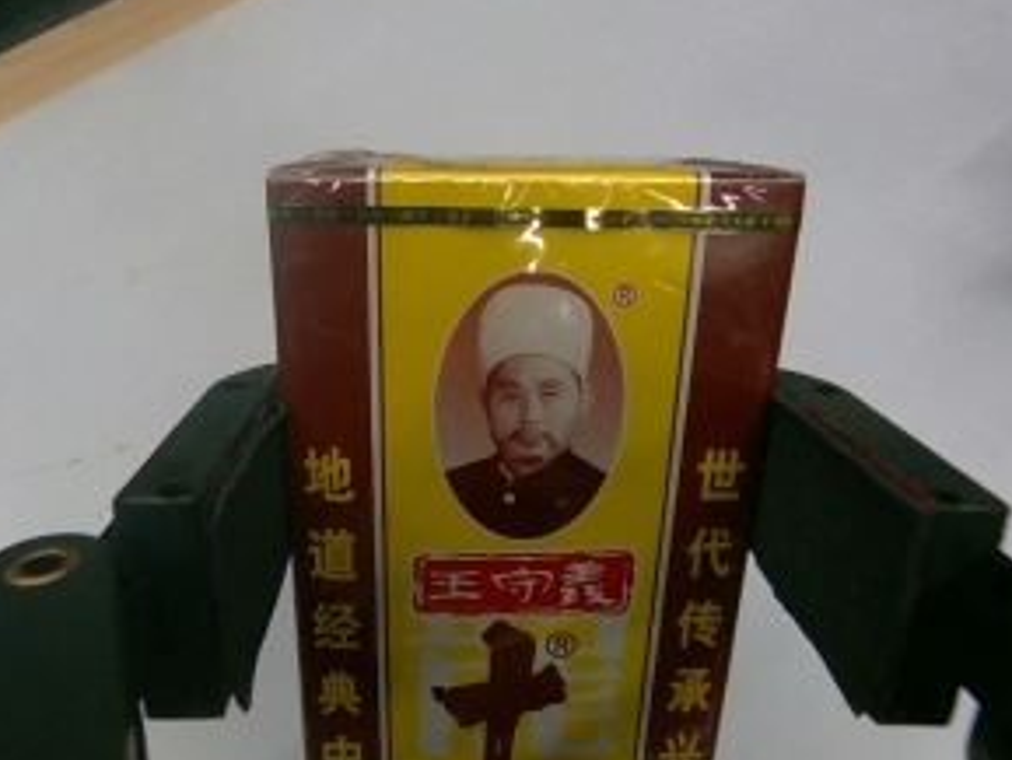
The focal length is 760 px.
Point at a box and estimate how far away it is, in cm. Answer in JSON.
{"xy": [530, 306], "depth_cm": 8.0}
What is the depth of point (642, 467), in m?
0.085
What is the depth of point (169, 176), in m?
0.291
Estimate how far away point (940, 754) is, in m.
0.164
